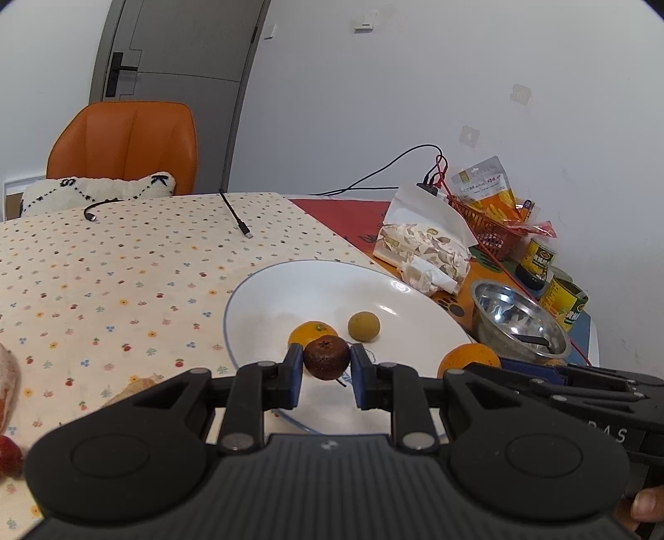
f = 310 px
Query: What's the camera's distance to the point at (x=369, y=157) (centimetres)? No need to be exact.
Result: Depth: 101 cm.
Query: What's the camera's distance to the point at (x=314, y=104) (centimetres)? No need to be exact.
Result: 115 cm from the camera.
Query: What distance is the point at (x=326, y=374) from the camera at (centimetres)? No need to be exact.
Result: Roughly 14 cm.
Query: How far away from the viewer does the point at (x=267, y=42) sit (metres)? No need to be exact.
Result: The point at (x=267, y=42) sits about 1.31 m away.
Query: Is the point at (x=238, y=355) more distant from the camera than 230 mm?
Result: no
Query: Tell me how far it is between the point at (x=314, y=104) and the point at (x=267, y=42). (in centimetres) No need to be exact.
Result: Just about 65 cm.
